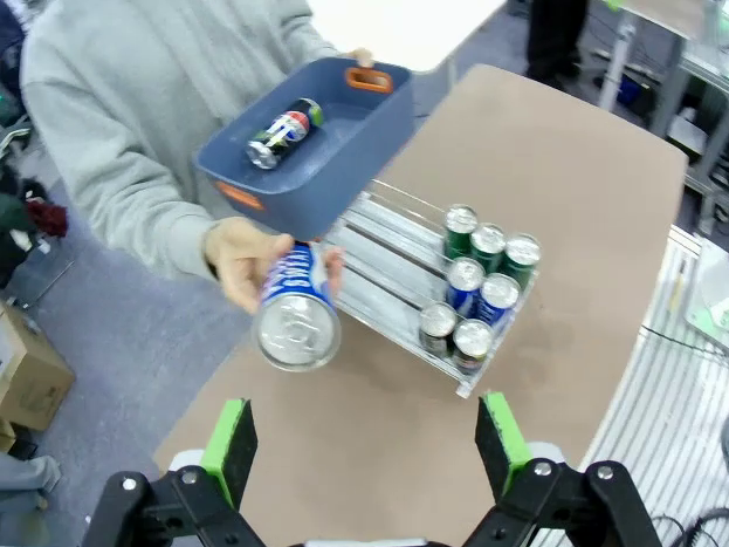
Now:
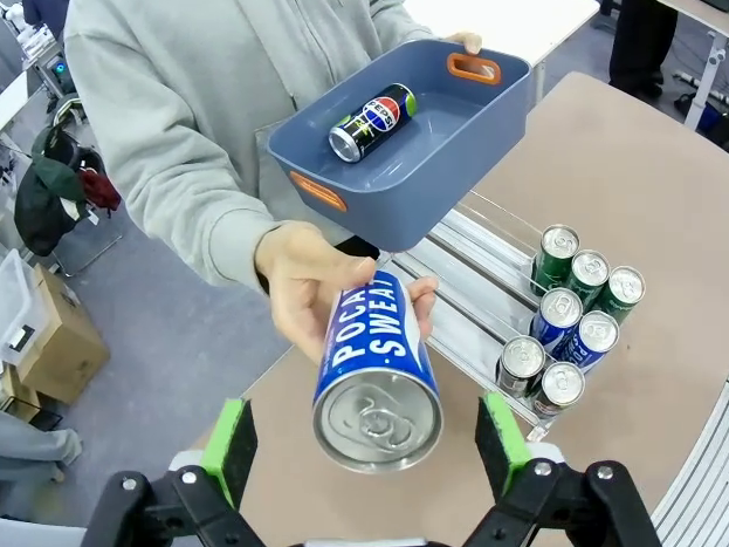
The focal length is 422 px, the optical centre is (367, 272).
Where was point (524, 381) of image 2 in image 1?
[442, 340]
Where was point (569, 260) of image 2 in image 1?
[470, 234]
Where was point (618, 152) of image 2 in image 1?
[522, 135]
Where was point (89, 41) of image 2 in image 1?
[45, 87]
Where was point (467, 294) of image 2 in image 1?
[390, 275]
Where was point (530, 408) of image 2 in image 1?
[455, 365]
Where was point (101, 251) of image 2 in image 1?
[54, 278]
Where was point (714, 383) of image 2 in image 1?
[629, 330]
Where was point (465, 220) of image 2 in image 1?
[385, 211]
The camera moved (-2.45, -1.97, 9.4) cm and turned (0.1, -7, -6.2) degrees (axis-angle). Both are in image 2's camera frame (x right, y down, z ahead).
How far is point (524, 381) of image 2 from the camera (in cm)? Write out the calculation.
Match in image 1: (442, 340)
Lens distortion: too large to triangulate
Depth by eye ≈ 46.2 cm
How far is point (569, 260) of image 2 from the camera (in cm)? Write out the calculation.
Match in image 1: (470, 234)
Lens distortion: too large to triangulate
Depth by eye ≈ 49.8 cm
